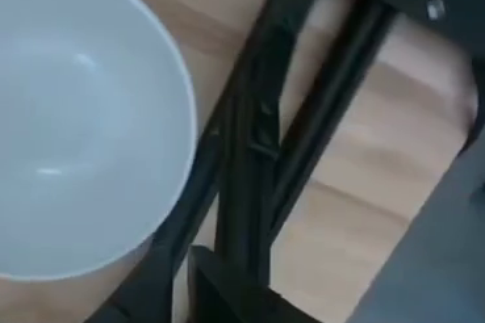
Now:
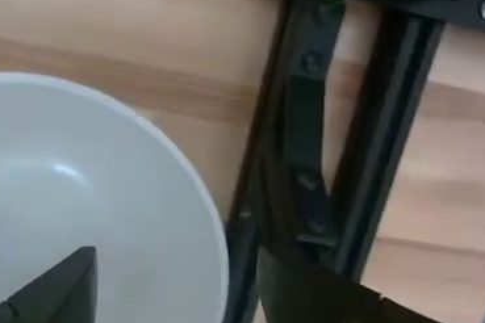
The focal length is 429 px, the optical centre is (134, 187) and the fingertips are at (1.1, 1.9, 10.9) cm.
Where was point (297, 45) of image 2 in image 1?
[279, 1]
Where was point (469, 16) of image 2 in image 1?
[417, 8]
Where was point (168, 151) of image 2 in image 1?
[172, 54]
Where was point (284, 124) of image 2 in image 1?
[259, 64]
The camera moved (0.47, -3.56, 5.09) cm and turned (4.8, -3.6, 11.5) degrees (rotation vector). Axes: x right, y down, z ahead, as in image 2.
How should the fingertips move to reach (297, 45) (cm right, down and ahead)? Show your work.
Same point in image 1: (279, 1)
Lens distortion: small
With the camera's turn undone = (279, 1) rotated by (-4.8, 3.6, -11.5) degrees = (268, 12)
Disparity in y = 12 − 45 = -33 px
Pixels from centre = 12 − 187 = -175 px
Depth = (focal length × move down − pixels from centre × move ahead) ÷ disparity = (429 × (-3.56) − (-175) × 5.09) ÷ (-33) = (-1527.24 − (-890.75)) ÷ (-33) = -636.49 ÷ (-33) = 19.3 cm
Right of the camera = (x − centre x) × depth ÷ focal length = (297 − 134) × 19.3 ÷ 429 = 7.3 cm
Down from the camera = (y − centre y) × depth ÷ focal length = (45 − 187) × 19.3 ÷ 429 = -6.4 cm
Offset = (right, down, depth) − fingertips = (7.3, -6.4, 19.3) − (1.1, 1.9, 10.9) = (6.2, -8.3, 8.4) cm
Between the fingers? no
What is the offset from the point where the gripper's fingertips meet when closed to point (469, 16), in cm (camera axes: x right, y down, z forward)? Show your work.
Same point in image 1: (417, 8)
Lens distortion: small
With the camera's turn undone = (417, 8) rotated by (-4.8, 3.6, -11.5) degrees = (407, -13)
Disparity in x = 407 − 469 = -62 px
Pixels from centre = 407 − 134 = 273 px
Depth = (focal length × move right − pixels from centre × move ahead) ÷ disparity = (429 × 0.47 − 273 × 5.09) ÷ (-62) = (201.63 − 1389.57) ÷ (-62) = -1187.94 ÷ (-62) = 19.2 cm
Right of the camera ≈ 15.2 cm
Down from the camera ≈ -7.8 cm
Offset = (right, down, depth) − fingertips = (15.2, -7.8, 19.2) − (1.1, 1.9, 10.9) = (14.1, -9.7, 8.3) cm
Between the fingers? no
